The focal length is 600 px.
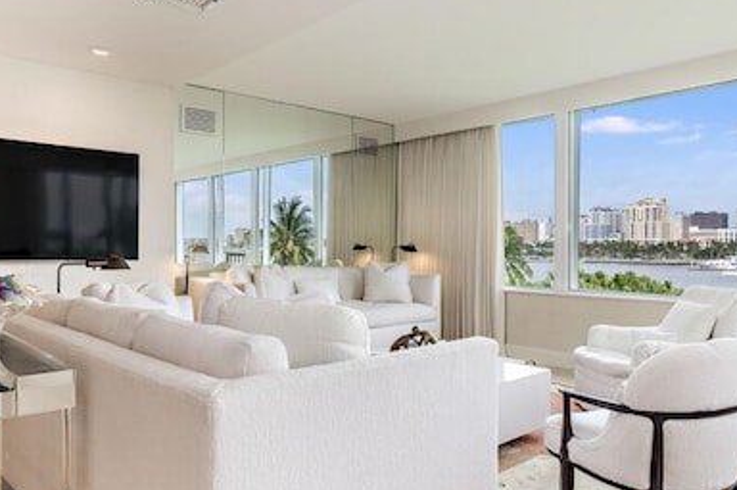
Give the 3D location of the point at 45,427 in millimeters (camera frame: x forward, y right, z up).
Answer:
(2156, -1066, -607)

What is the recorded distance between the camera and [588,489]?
2680 millimetres

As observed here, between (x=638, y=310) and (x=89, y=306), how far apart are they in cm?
417

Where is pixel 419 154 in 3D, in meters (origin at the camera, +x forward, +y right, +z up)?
(7.08, 0.63, 1.08)

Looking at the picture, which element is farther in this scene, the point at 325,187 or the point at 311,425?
the point at 325,187

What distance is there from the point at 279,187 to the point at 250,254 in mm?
792

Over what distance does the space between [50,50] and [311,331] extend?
12.4 ft

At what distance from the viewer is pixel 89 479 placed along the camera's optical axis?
1836mm

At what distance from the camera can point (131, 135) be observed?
529 cm

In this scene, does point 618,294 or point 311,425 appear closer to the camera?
point 311,425

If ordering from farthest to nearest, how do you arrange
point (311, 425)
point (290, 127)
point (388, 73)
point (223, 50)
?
1. point (290, 127)
2. point (388, 73)
3. point (223, 50)
4. point (311, 425)

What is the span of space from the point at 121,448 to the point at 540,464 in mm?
2118

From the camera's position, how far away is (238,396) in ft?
4.28

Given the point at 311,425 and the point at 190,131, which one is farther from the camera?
the point at 190,131

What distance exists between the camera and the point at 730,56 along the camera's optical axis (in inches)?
167

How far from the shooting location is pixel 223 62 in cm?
474

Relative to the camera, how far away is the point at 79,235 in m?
4.98

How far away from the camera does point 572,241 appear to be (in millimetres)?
5581

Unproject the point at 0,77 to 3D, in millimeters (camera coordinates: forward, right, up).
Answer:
(4682, -2656, 1229)

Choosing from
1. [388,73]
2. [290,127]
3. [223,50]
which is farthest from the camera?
[290,127]

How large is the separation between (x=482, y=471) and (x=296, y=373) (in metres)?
0.75

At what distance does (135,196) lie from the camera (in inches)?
207

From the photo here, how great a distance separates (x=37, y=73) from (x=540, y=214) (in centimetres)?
449
